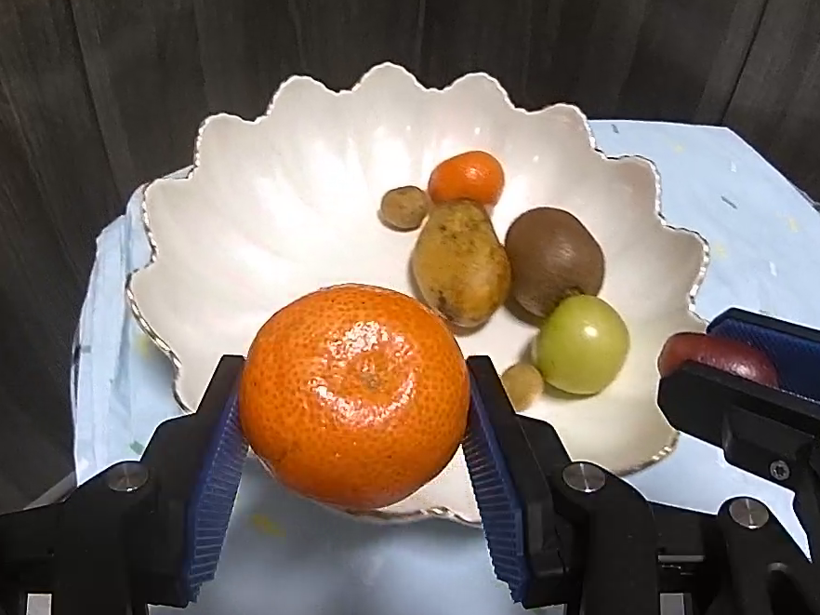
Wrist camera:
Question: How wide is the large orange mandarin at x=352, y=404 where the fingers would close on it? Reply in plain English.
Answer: 42 millimetres

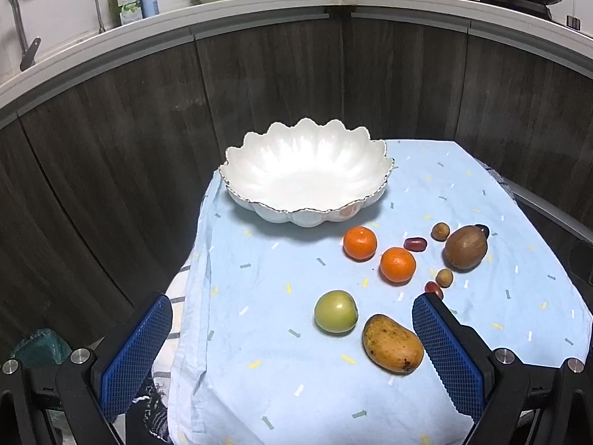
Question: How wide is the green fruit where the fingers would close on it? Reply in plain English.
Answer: 46 millimetres

